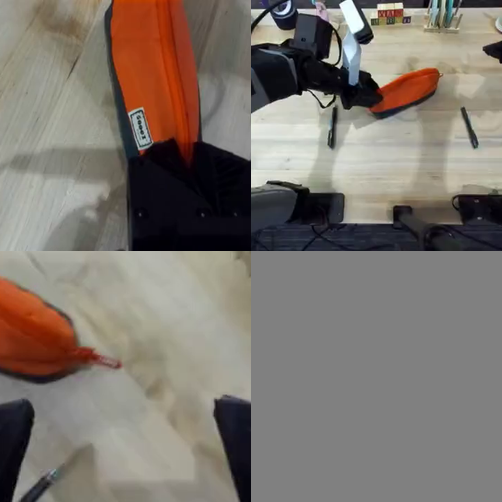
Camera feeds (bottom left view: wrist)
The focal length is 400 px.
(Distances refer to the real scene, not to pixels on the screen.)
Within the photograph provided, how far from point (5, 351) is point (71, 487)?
147mm

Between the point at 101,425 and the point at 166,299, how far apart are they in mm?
155

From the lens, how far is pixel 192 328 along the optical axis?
1.436 feet

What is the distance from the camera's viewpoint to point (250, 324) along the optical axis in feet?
1.460

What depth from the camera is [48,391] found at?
411mm

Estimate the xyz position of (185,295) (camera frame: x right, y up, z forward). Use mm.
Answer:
(66, 90, 444)

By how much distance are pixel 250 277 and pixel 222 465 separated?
21.2cm

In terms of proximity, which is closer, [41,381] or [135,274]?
[41,381]

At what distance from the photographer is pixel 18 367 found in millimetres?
379

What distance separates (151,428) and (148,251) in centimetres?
19.8

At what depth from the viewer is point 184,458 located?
40.9 cm

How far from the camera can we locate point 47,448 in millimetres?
400

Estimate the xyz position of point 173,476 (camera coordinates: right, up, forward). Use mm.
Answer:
(49, -101, 405)

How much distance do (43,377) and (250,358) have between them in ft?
0.730

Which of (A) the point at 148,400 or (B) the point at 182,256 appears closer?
(A) the point at 148,400

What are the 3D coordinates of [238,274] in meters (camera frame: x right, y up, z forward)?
(0.128, 0.116, 0.456)

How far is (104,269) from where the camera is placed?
0.442 meters

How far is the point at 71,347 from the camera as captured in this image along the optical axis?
14.56 inches

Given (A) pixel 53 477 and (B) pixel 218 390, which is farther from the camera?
(B) pixel 218 390

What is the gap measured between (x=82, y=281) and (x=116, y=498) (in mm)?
231

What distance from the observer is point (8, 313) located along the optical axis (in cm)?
33.2
